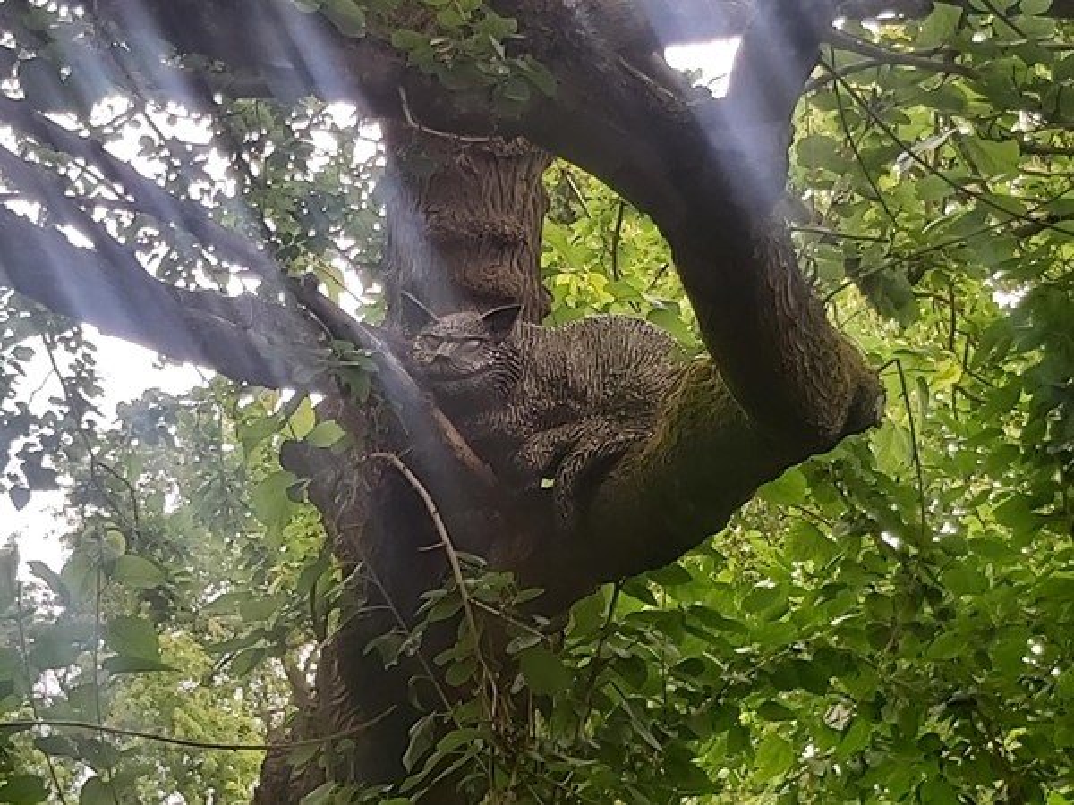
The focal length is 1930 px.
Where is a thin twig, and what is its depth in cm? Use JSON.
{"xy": [443, 541], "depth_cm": 310.7}
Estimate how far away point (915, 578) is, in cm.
362.5
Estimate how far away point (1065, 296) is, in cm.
359.5
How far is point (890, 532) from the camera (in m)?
3.780
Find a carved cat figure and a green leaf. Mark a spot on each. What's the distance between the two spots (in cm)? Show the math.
Carved cat figure: at (546, 394), depth ≈ 383.8 cm
Green leaf: at (133, 664), depth ≈ 256.7 cm
Difference across the image ≈ 66.4 cm
Depth difference = 383.8 − 256.7 = 127.1 cm
Total distance = √(difference across the image² + depth difference²) = √(66.4² + 127.1²) = 143.4 cm
